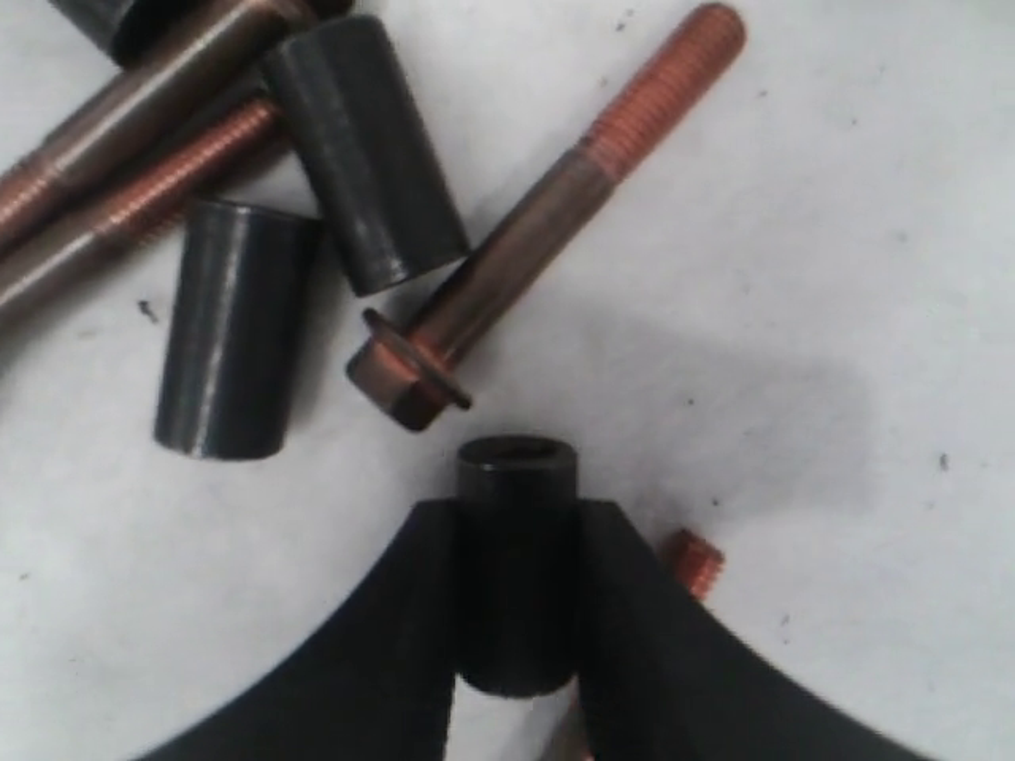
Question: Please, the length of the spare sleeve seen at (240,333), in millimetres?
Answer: around 34 mm

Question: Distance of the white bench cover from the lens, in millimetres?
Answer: around 123 mm

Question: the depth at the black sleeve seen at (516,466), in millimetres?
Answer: around 104 mm

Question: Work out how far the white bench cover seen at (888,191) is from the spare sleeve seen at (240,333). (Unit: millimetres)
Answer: around 99 mm

